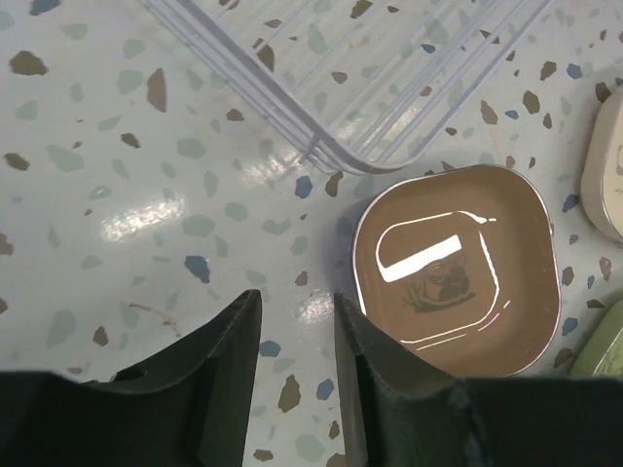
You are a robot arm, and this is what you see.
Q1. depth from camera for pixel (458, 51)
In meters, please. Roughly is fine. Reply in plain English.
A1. Pixel (458, 51) sits about 0.29 m away.

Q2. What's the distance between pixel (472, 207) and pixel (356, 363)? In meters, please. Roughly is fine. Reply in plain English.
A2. ~0.23 m

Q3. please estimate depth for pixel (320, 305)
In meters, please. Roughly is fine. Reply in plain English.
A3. Depth: 0.27 m.

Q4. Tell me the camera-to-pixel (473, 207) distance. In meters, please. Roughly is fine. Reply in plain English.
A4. The depth is 0.28 m.

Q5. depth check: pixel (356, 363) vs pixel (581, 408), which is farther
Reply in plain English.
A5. I think pixel (356, 363).

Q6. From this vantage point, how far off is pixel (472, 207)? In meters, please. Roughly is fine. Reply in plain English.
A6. 0.28 m from the camera.

